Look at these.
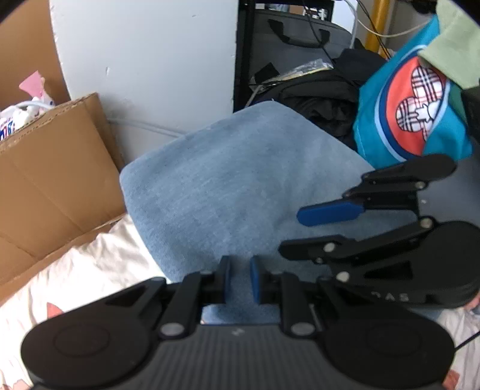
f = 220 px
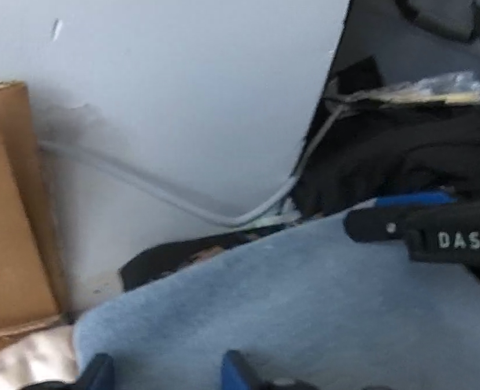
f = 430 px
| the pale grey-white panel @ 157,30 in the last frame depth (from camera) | 220 mm. |
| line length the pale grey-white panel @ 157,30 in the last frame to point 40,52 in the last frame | 62 mm. |
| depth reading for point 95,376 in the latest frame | 109 mm. |
